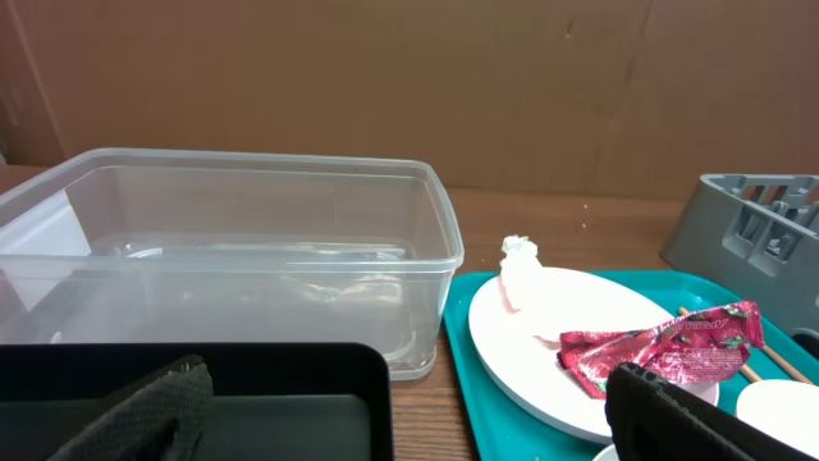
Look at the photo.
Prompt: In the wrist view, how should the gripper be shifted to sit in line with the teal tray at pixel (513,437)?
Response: Right 0.067 meters and down 0.163 meters

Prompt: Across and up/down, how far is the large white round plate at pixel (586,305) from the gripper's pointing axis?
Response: Right 0.162 meters and down 0.155 meters

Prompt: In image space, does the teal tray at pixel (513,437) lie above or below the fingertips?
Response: Below

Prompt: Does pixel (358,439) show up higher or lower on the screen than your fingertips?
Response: Lower

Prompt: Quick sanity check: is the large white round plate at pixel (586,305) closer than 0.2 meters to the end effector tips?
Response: No

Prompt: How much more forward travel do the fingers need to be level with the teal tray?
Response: 0.111 meters

